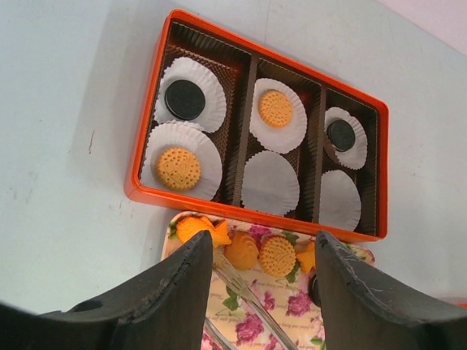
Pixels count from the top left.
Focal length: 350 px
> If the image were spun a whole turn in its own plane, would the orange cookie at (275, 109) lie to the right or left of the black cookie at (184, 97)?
Right.
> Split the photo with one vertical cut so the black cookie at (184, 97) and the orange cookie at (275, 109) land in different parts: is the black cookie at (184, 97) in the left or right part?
Left.
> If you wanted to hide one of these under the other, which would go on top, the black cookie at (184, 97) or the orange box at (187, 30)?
The orange box.
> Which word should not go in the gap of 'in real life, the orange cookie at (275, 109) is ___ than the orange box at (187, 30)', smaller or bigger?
Bigger.
